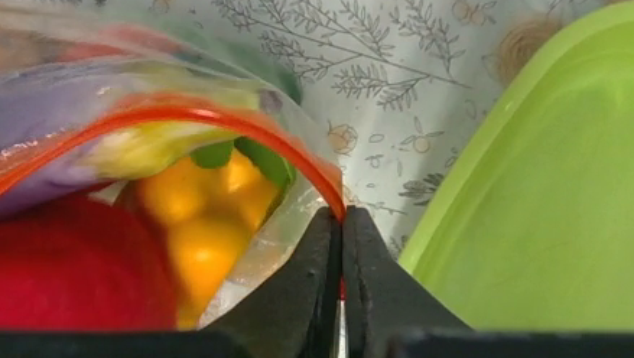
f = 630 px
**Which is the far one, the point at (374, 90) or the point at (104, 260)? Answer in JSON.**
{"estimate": "point at (374, 90)"}

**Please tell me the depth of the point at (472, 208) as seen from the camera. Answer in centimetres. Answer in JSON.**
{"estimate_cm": 34.8}

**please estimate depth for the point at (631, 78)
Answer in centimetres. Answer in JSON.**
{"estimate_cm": 31.8}

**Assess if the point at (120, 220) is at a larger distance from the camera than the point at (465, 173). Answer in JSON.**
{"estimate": false}

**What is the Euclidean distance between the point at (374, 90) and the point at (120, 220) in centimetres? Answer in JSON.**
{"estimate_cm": 19.9}

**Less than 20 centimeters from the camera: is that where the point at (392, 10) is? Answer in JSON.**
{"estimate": false}

